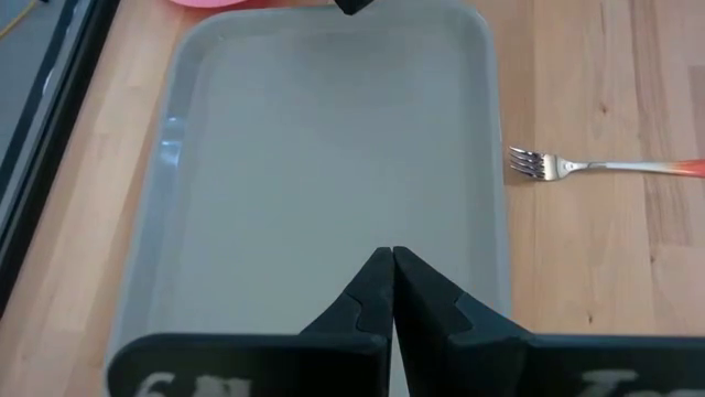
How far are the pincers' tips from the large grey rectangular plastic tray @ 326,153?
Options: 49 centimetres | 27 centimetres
27 centimetres
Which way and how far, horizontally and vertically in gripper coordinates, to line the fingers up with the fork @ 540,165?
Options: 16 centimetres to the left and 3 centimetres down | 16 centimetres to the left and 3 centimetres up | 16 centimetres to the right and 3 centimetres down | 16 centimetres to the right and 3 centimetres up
16 centimetres to the right and 3 centimetres down
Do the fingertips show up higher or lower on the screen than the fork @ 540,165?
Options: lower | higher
lower
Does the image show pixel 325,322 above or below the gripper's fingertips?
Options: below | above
below
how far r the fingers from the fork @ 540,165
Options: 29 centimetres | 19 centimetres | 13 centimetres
29 centimetres
